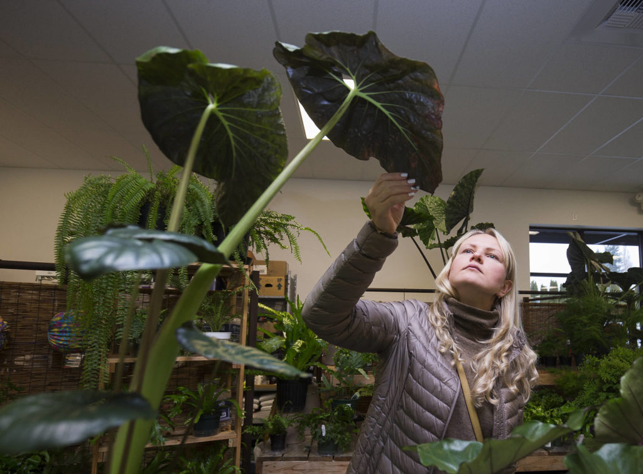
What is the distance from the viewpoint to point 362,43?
47cm

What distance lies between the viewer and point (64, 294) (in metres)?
2.30

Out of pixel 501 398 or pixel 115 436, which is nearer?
pixel 115 436

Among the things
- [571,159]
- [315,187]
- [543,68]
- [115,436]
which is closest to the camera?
[115,436]

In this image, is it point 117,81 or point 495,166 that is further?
point 495,166

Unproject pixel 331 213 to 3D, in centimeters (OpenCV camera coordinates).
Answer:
(13, -31, 575)

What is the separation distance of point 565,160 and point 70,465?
17.8ft

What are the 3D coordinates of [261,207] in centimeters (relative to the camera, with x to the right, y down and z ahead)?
(-6, -3, 40)

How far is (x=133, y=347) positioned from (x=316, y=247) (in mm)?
3686

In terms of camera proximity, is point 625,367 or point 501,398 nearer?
point 501,398

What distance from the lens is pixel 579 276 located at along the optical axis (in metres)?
4.05

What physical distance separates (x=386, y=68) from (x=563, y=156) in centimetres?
505

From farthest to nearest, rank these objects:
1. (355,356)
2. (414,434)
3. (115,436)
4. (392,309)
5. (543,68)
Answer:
(543,68)
(355,356)
(392,309)
(414,434)
(115,436)

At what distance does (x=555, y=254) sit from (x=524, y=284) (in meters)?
0.69

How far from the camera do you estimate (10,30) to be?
301 centimetres

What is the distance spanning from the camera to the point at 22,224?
5504mm

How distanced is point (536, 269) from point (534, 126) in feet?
7.96

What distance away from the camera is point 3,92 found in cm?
380

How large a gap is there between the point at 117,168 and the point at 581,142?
5.35 metres

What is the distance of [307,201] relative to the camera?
578cm

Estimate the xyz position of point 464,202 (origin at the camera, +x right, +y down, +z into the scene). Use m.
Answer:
(1.01, -0.24, 3.09)

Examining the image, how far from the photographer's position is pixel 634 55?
305 centimetres

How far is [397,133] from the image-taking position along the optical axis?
56 cm
